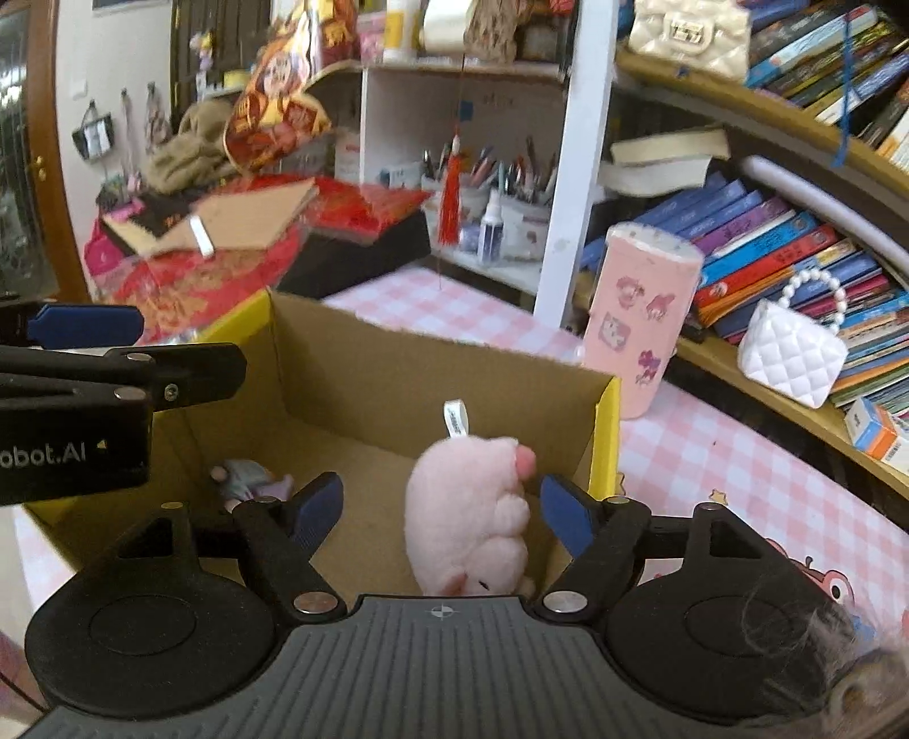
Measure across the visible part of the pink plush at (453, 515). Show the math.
Real size ≈ 6.6 cm
Edge pixels: (405, 515), (529, 517)
Apparent size = √((529 - 405)² + (517 - 515)²) = 124 px
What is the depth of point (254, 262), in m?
0.498
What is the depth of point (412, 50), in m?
0.512
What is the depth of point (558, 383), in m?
0.229
